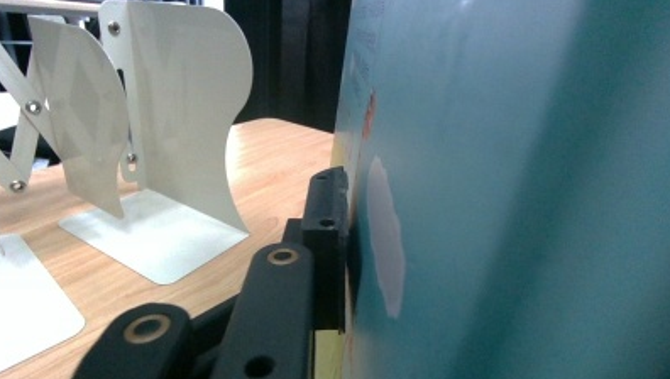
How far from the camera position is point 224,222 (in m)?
0.318

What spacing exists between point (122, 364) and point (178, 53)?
10.99 inches

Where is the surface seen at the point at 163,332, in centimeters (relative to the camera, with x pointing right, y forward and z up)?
(-2.9, 6.2, -2.4)

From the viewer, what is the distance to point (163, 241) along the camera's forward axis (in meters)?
0.287

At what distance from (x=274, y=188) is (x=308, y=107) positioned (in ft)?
4.333

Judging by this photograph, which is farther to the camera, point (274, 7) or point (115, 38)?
point (274, 7)

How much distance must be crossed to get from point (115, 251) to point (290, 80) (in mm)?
1441

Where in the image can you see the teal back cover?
(520, 180)

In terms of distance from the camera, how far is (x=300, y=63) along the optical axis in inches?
62.24

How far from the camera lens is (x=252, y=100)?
1646mm

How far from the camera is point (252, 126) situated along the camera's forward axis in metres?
0.598

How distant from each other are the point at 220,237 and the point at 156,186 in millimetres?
103

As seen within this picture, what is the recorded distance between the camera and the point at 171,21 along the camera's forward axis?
0.276 metres

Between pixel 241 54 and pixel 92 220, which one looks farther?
pixel 92 220

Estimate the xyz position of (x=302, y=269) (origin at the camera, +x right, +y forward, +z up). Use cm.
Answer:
(-0.7, 7.5, -1.6)

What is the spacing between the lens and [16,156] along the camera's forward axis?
0.877 feet

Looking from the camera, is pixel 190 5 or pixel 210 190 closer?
pixel 190 5

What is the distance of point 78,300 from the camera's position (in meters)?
0.223
